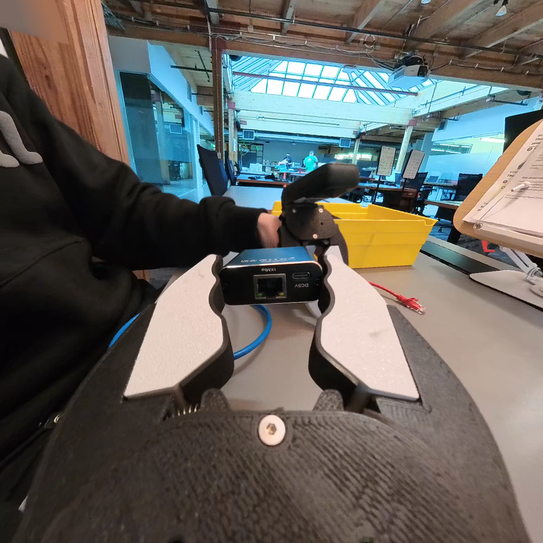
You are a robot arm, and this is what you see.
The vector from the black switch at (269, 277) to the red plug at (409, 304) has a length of 30.5 centimetres.
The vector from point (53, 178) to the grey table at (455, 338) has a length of 54.8 centimetres.
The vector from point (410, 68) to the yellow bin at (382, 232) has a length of 570.8 centimetres.
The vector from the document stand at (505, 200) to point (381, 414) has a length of 53.4 centimetres.
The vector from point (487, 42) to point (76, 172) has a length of 694.2 centimetres.
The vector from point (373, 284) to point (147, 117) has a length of 616.9 centimetres.
